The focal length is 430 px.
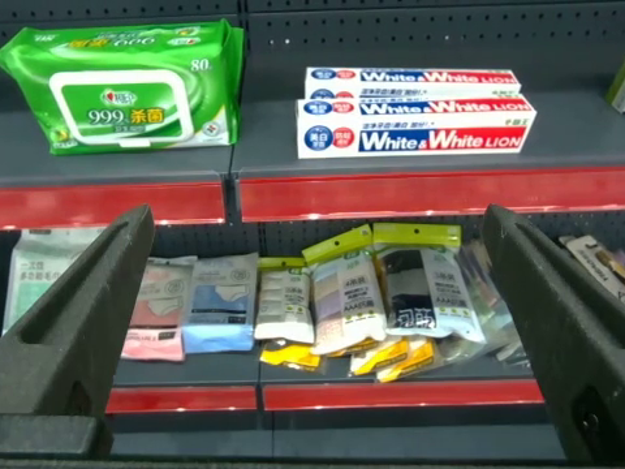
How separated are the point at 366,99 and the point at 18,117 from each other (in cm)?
39.3

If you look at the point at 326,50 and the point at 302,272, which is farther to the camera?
the point at 302,272

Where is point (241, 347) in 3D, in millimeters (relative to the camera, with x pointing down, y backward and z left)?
(199, -750, 124)

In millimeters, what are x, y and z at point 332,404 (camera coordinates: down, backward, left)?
(304, -769, -37)

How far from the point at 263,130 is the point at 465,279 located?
0.553m

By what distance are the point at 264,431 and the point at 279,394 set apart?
280 mm

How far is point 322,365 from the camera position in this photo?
29.94 inches

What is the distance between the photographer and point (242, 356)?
0.749 metres

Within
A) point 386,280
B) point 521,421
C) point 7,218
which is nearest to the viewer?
point 7,218

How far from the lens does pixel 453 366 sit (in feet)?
2.675

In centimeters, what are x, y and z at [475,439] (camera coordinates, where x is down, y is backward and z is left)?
(45.8, -97.8, -36.4)

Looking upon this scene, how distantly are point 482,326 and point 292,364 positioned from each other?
0.347m

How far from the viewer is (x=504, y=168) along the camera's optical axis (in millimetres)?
425

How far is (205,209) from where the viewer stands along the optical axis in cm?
40.0

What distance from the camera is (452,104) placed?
0.414 metres

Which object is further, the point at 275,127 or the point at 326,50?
the point at 326,50

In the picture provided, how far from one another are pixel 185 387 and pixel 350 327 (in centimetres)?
29.8

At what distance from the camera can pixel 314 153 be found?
41.5 cm

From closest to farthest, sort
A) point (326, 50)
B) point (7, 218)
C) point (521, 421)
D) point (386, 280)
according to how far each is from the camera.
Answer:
1. point (7, 218)
2. point (326, 50)
3. point (386, 280)
4. point (521, 421)

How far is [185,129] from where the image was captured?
402 mm

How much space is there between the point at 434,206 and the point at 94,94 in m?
0.331

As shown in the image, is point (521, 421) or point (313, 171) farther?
point (521, 421)

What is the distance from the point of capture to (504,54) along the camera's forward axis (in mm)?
615
